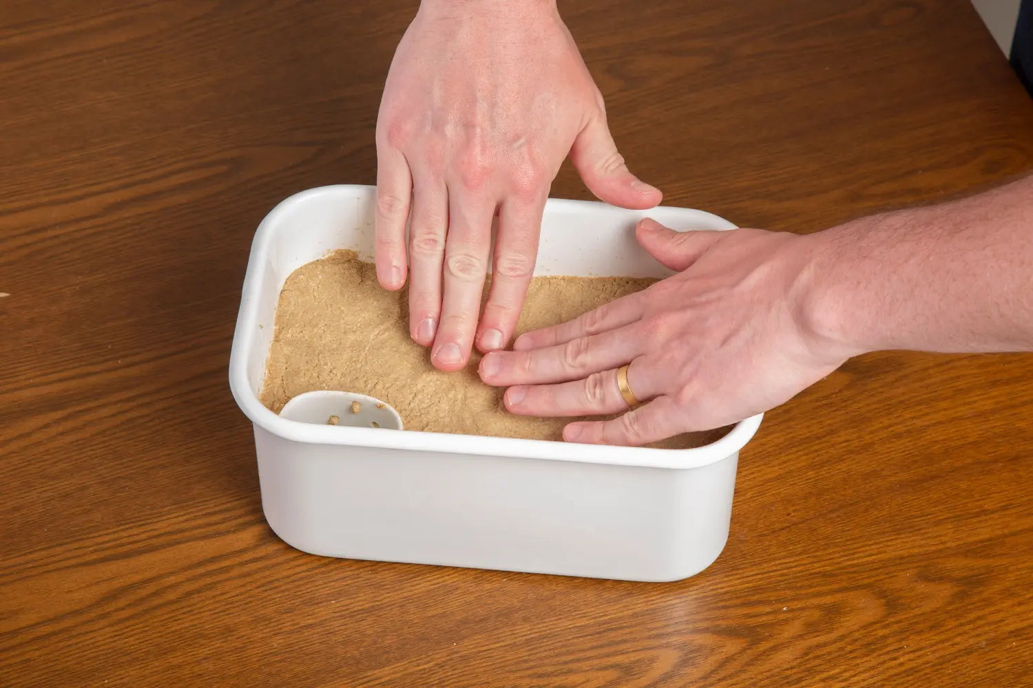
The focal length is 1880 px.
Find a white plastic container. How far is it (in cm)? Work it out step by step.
Position in the image: (477, 470)
Endpoints: (233, 351), (725, 528)
Apparent span = sqrt((725 - 233)^2 + (528 - 351)^2) = 523 px
Real span: about 28.0 cm
Depth = focal length * real span / apparent span = 1880 * 28.0 / 523 = 100.7 cm
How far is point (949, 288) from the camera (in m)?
0.911
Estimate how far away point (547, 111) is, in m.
1.045
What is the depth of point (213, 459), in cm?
108.8
